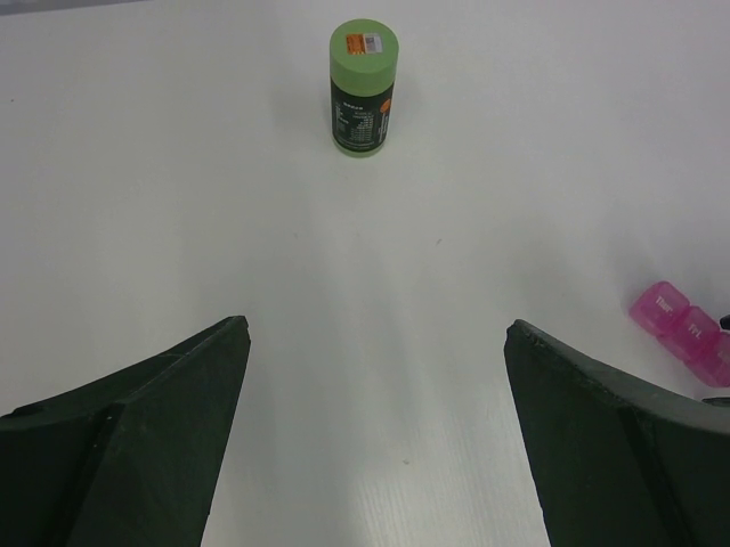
Checking alignment with the pink pill box @ [663, 310]: does the arm go left or right? Tell me briefly.

Right, judging by the image.

aligned with the green pill bottle @ [363, 46] within 30 mm?

yes

how far forward must the claw go to be level with the pink pill box @ [663, 310]
Measure in mm. Answer in a sentence.

The pink pill box @ [663, 310] is 124 mm ahead.

How much further along its pointing direction must the tool tip go to reach the level of the green pill bottle @ [363, 46], in mm? Tell me briefly.

Roughly 240 mm.

